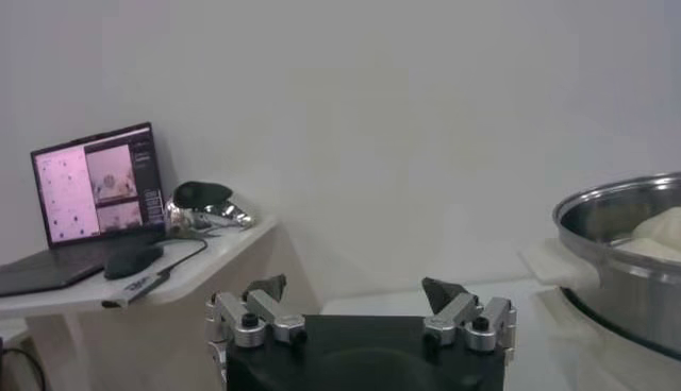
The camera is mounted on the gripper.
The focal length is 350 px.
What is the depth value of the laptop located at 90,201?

Looks like 79.8 centimeters.

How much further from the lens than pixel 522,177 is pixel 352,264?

Pixel 352,264 is farther by 10.0 centimeters.

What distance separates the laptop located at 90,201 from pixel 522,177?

The distance is about 93.2 centimeters.

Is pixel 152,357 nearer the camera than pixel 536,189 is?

no

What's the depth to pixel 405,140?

Its depth is about 68.4 centimeters.

